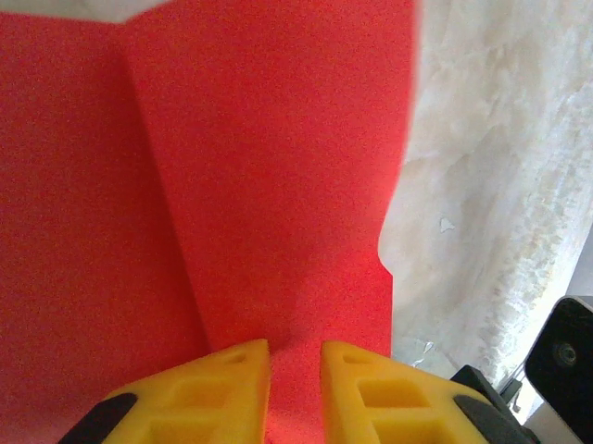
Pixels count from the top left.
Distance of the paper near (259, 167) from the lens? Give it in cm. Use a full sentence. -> In this image, the depth of the paper near (259, 167) is roughly 8.0 cm.
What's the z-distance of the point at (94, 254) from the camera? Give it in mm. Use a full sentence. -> Along the camera's viewing axis, the point at (94, 254) is 62 mm out.
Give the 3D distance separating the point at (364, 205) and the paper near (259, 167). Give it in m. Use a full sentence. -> The distance from the point at (364, 205) to the paper near (259, 167) is 0.043 m.
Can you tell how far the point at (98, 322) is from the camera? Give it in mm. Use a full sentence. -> From the lens, the point at (98, 322) is about 66 mm away.
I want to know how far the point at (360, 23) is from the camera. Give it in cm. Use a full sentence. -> The point at (360, 23) is at a depth of 8.7 cm.
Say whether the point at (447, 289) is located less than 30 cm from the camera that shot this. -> yes
